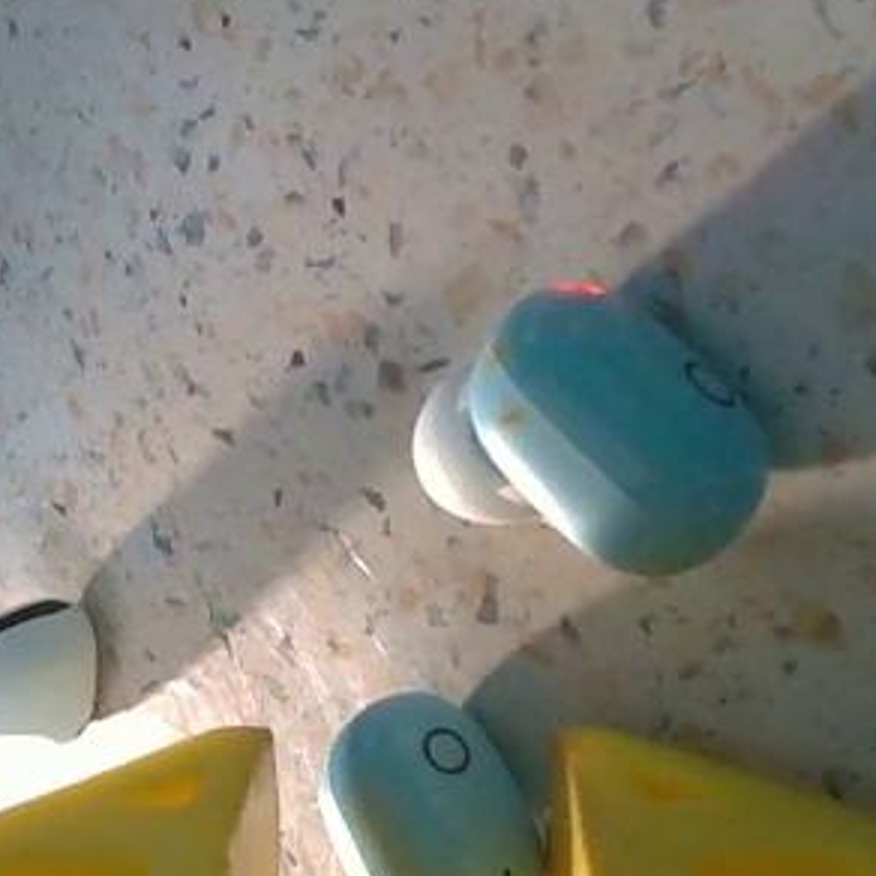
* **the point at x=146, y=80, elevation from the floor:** 0.000 m
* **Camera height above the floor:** 0.076 m
